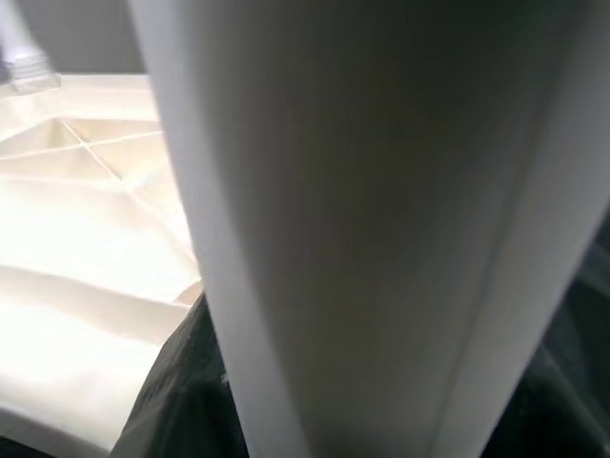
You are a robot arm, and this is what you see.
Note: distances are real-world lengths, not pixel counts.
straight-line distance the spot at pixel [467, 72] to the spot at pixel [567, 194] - 2.7 cm
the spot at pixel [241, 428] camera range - 6.3 cm
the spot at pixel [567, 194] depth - 5.7 cm
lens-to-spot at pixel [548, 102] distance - 4.8 cm
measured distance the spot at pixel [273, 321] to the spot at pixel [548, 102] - 4.9 cm
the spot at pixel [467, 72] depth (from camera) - 4.5 cm
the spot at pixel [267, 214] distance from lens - 5.5 cm
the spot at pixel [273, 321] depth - 6.0 cm
